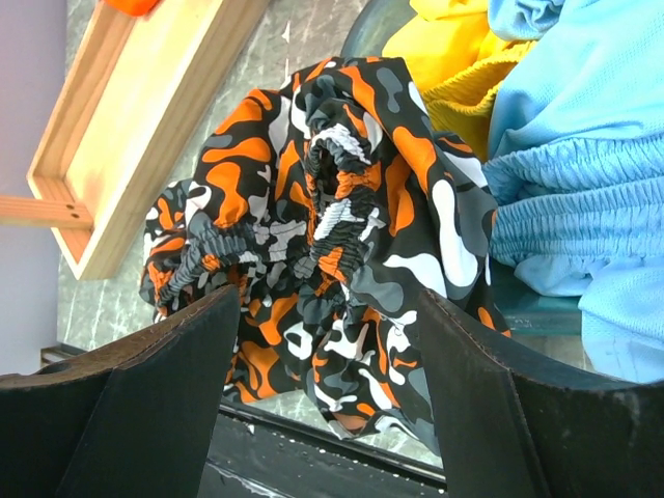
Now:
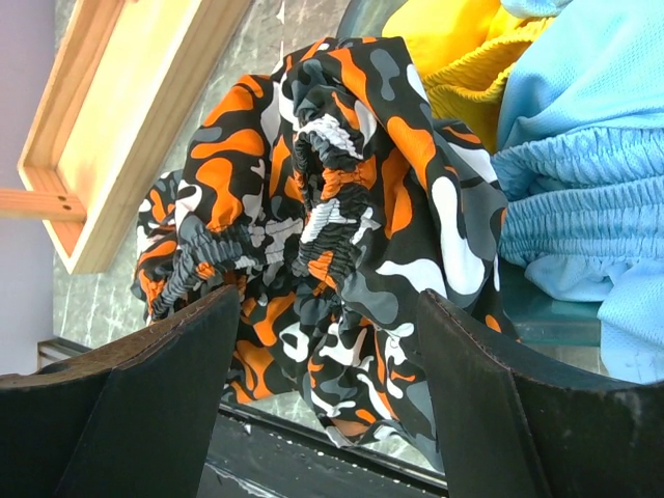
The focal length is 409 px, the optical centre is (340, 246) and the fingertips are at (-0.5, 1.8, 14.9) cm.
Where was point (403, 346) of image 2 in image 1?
[406, 333]
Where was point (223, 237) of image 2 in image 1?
[229, 232]
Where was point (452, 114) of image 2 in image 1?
[447, 127]
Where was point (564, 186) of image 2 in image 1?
[549, 191]
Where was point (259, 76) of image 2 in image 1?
[268, 90]
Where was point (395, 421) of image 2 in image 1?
[396, 410]
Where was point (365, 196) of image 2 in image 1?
[372, 197]
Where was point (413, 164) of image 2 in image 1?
[415, 169]
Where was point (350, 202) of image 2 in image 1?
[359, 202]
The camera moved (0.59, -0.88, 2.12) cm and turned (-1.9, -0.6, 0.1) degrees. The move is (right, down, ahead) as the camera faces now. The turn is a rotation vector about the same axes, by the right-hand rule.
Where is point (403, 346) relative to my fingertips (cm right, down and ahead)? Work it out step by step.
In image 1: (406, 333)
Lens distortion: small
Corrected for the turn = (406, 333) rotated by (1.9, 0.6, -0.1) degrees = (410, 319)
Disparity in y = 319 - 346 = -27 px
Pixels from centre = 319 - 246 = 73 px
Depth = (focal length * move down - pixels from centre * move ahead) / disparity = (409 * (-0.88) - 73 * 2.12) / (-27) = (-359.92 - 154.76) / (-27) = -514.68 / (-27) = 19.1 cm
Right of the camera = (x - centre x) * depth / focal length = (403 - 340) * 19.1 / 409 = 2.9 cm
Down from the camera = (y - centre y) * depth / focal length = (346 - 246) * 19.1 / 409 = 4.7 cm
Offset = (right, down, depth) - fingertips = (2.9, 4.7, 19.1) - (-0.5, 1.8, 14.9) = (3.4, 2.9, 4.2) cm
Would closing now pinch that exact spot? no
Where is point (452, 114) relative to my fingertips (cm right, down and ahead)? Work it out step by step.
In image 1: (447, 127)
Lens distortion: small
Corrected for the turn = (447, 127) rotated by (1.9, 0.6, -0.1) degrees = (452, 112)
Disparity in y = 112 - 114 = -2 px, too small to triangulate
Depth by eye ~ 27.0 cm
Right of the camera = (x - centre x) * depth / focal length = (452 - 340) * 27.0 / 409 = 7.4 cm
Down from the camera = (y - centre y) * depth / focal length = (114 - 246) * 27.0 / 409 = -8.7 cm
Offset = (right, down, depth) - fingertips = (7.4, -8.7, 27.0) - (-0.5, 1.8, 14.9) = (7.9, -10.5, 12.1) cm
Would closing now pinch that exact spot? no
